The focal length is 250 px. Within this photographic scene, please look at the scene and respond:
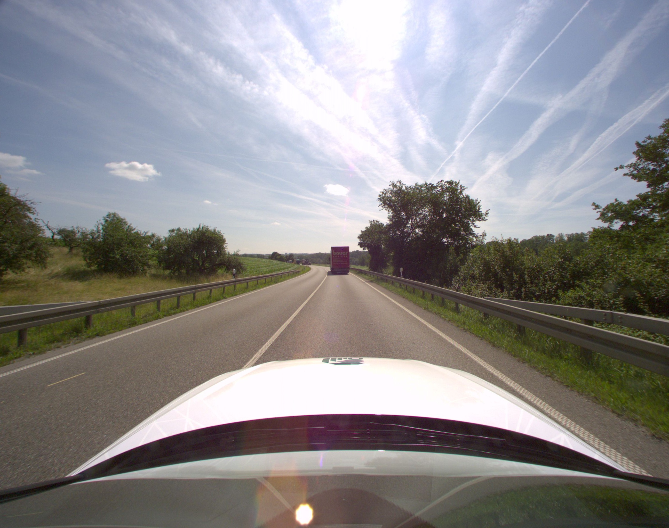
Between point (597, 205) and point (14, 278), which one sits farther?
point (597, 205)

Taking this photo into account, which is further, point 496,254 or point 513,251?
point 496,254

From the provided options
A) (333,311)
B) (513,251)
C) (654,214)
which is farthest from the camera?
(654,214)

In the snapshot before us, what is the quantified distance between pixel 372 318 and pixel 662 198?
102 ft

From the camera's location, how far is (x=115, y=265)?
27.0 metres

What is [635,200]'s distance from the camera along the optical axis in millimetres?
22036

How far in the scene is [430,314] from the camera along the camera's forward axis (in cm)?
744

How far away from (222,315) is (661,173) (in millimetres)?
34421

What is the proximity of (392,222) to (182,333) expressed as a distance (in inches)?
818

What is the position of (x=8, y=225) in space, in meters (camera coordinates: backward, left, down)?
(-18.80, 24.84, -2.76)

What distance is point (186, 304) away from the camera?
9.81m

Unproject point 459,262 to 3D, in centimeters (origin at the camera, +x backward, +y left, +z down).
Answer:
(-1902, -914, -1)

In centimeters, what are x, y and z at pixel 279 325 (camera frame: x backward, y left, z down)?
(-628, 150, 157)

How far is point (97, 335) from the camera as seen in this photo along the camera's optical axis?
18.7 ft

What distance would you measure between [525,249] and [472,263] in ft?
11.5

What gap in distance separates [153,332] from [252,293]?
759 cm

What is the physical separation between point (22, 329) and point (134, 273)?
29.1 meters

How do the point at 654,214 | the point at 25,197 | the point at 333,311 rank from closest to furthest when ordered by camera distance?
1. the point at 333,311
2. the point at 25,197
3. the point at 654,214

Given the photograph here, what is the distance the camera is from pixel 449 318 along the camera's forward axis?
6.61 metres

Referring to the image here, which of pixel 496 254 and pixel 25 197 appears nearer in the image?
pixel 496 254

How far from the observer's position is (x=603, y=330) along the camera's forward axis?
313 centimetres

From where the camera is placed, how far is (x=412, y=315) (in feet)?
23.6

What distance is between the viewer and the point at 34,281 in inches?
813
